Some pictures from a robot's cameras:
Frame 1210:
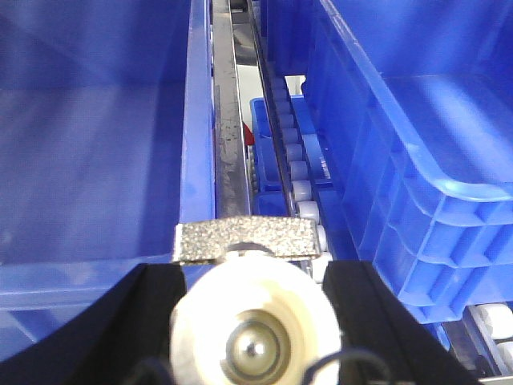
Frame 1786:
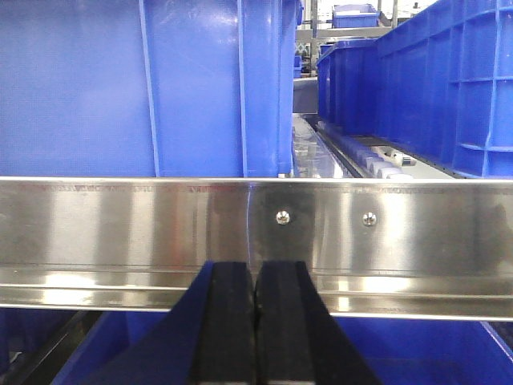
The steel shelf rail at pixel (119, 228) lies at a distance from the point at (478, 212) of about 23 centimetres.
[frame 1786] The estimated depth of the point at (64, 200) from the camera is 27 centimetres.
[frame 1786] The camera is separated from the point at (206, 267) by 11 centimetres.
